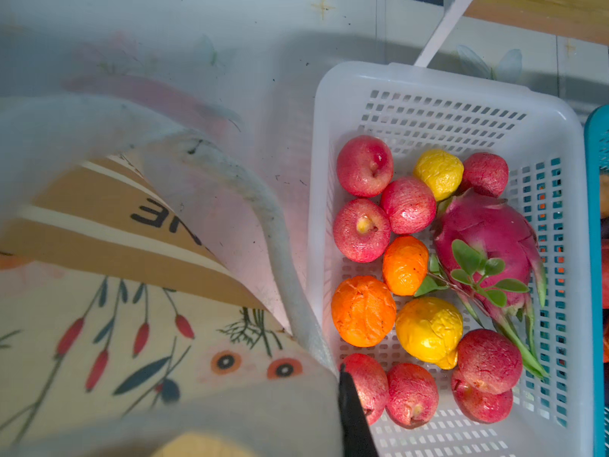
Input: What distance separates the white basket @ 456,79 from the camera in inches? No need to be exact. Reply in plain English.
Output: The white basket @ 456,79 appears at a camera distance of 9 inches.
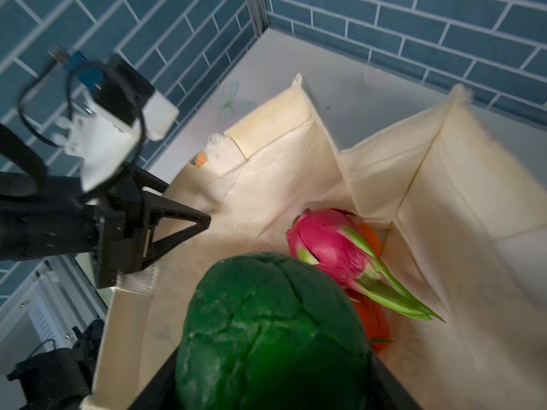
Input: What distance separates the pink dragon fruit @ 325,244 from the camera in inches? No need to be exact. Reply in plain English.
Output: The pink dragon fruit @ 325,244 appears at a camera distance of 10 inches.
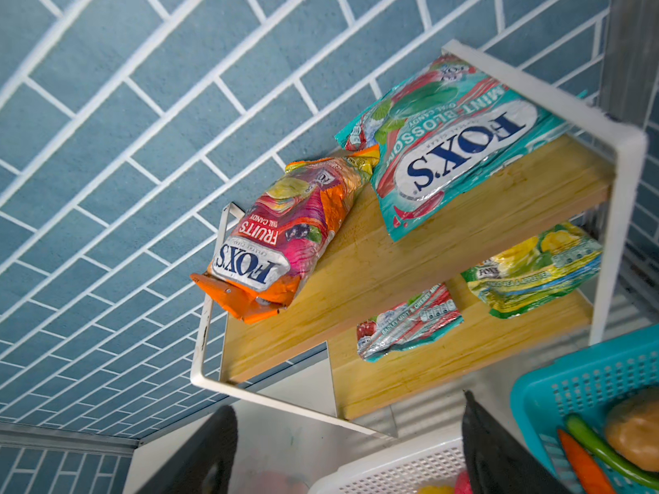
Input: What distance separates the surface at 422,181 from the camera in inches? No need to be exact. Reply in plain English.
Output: The surface at 422,181 appears at a camera distance of 7 inches.
